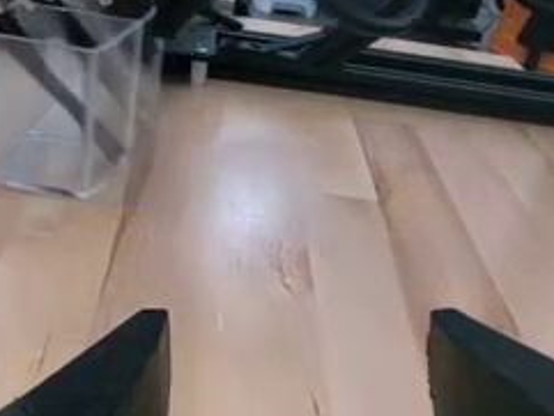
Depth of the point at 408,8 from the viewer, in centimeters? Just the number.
33.7
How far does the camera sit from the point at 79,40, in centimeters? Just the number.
35.8
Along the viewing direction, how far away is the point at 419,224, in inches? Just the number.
16.2
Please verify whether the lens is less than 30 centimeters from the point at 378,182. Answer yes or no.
no
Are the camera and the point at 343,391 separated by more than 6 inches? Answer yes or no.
yes
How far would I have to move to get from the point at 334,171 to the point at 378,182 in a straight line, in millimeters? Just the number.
27
